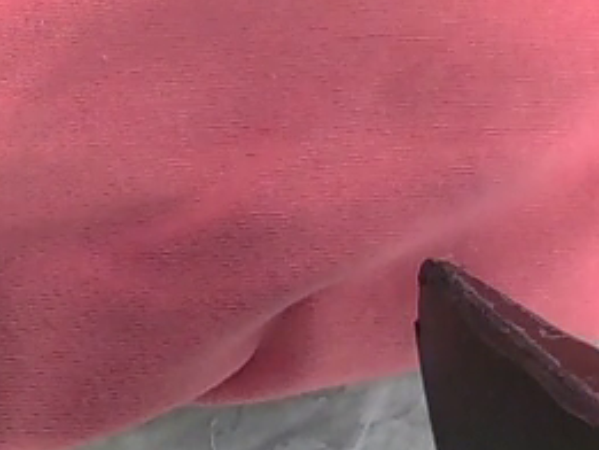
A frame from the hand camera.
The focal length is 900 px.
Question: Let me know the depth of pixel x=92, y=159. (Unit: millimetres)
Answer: The distance between the lens and pixel x=92, y=159 is 154 millimetres.

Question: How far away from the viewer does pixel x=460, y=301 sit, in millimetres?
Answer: Pixel x=460, y=301 appears at a camera distance of 126 millimetres.

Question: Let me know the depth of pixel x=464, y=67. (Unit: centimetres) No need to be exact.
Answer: Along the camera's viewing axis, pixel x=464, y=67 is 18 centimetres out.

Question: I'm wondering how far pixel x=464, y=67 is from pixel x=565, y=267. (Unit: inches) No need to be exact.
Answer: From pixel x=565, y=267 to pixel x=464, y=67 it is 2 inches.

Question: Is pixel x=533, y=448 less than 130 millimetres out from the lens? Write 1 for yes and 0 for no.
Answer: 1

